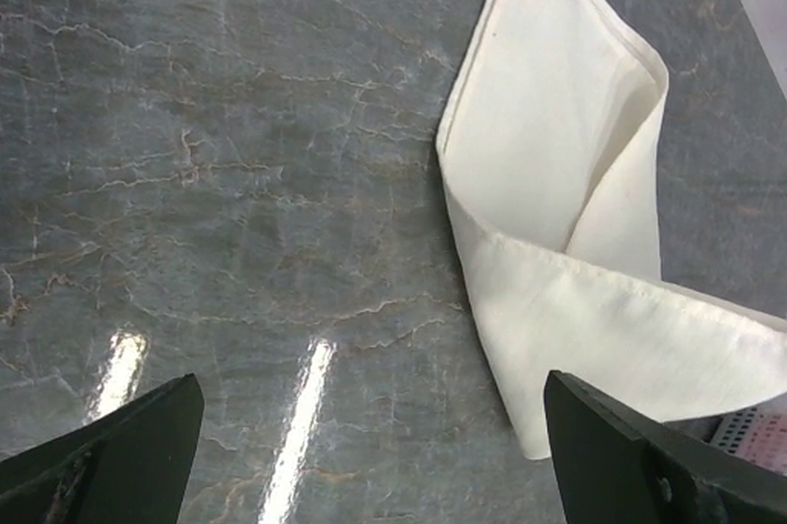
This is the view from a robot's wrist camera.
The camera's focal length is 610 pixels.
Is the gap between the fingertips and the cloth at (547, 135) smaller than 6 inches?
a: No
b: Yes

a: No

